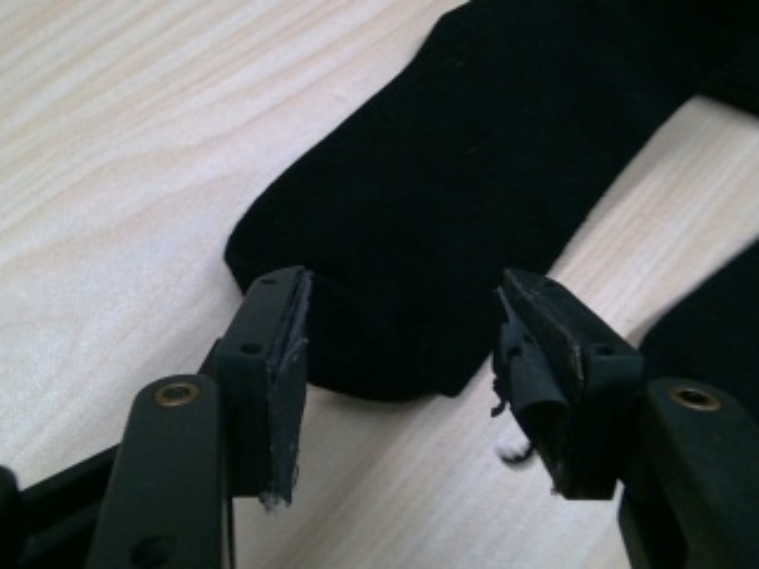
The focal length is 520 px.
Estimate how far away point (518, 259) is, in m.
0.141
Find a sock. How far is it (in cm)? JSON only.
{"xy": [444, 193], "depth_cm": 14.3}
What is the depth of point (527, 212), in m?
0.150
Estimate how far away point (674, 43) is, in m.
0.184
